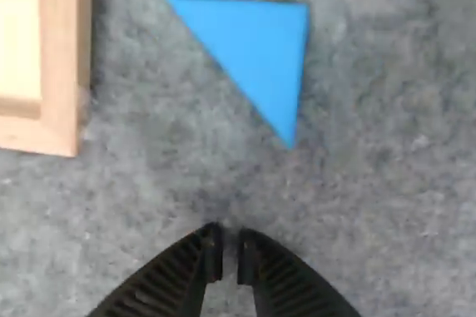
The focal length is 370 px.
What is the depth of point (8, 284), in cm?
12.2
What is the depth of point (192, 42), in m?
0.10
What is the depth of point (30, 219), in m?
0.12
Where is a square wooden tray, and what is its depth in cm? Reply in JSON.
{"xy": [33, 17], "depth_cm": 9.5}
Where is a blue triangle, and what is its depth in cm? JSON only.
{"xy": [255, 39], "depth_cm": 9.1}
